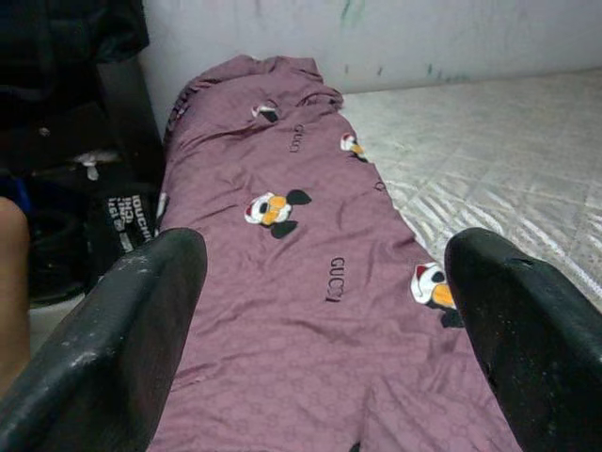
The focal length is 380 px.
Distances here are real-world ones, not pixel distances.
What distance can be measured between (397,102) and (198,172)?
723 mm

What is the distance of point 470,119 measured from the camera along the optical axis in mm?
1101

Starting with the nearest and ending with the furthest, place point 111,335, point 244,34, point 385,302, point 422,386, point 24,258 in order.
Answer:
point 111,335
point 422,386
point 385,302
point 24,258
point 244,34

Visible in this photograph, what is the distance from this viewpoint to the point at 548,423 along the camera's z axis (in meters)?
0.064

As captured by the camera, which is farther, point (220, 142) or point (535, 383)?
point (220, 142)

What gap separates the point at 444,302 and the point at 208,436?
34.3 centimetres

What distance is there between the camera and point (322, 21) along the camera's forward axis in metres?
1.211

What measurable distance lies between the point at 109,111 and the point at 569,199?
103.0 cm

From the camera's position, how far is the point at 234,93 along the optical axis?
3.611ft

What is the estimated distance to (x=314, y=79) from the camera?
1.196 m

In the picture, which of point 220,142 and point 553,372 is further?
point 220,142

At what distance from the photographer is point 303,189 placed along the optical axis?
2.575ft

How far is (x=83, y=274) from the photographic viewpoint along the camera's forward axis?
109.1 centimetres

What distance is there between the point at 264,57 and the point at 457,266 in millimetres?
1288

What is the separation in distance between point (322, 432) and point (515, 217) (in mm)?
542

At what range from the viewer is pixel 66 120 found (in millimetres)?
903

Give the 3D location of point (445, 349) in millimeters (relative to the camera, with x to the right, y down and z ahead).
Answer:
(175, 153, 465)

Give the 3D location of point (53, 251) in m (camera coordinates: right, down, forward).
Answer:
(-0.686, 0.073, 1.043)

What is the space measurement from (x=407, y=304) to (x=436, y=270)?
85 mm

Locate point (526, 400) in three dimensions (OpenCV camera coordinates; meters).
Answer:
(0.041, 0.032, 0.069)

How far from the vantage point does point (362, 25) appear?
1.240 meters

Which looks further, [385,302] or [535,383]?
[385,302]

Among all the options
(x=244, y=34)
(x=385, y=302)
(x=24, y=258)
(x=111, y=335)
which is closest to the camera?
(x=111, y=335)
